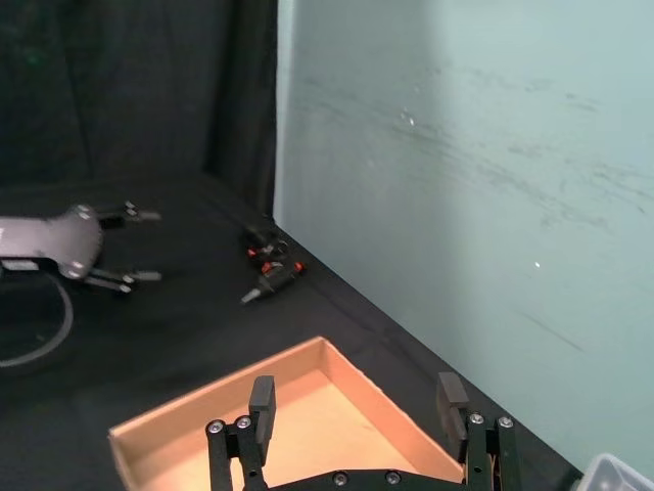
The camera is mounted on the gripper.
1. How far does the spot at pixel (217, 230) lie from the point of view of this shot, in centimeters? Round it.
Approximately 65 centimeters.
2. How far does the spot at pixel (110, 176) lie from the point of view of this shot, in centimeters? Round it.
Approximately 81 centimeters.
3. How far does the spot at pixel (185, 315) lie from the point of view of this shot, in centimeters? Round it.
Approximately 47 centimeters.
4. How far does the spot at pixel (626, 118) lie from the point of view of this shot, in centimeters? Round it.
Approximately 50 centimeters.
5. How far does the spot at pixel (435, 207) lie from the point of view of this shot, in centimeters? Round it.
Approximately 76 centimeters.
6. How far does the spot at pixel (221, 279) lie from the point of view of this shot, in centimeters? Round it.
Approximately 54 centimeters.
